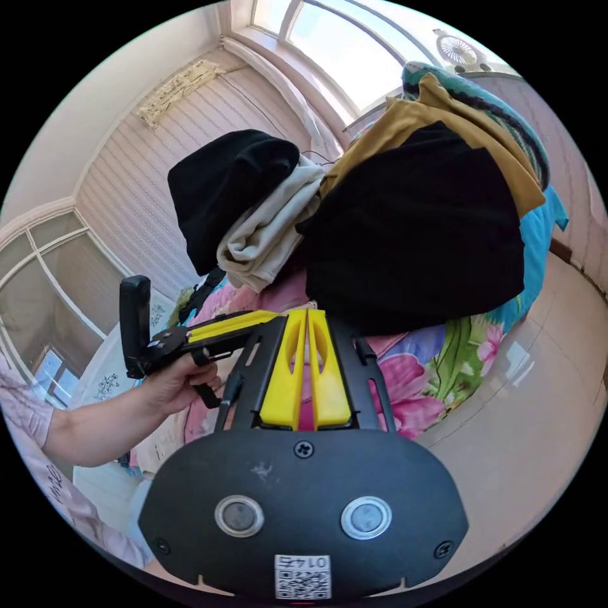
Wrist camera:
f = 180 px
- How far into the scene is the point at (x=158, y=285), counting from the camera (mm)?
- 2154 mm
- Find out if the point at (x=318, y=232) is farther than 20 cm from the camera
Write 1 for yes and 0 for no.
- 1
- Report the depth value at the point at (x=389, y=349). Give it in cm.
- 21.9 cm
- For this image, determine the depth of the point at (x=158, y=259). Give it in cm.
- 195.7 cm
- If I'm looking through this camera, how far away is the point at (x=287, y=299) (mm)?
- 413 mm
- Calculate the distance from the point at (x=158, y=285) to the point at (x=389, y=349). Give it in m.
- 3.080 m
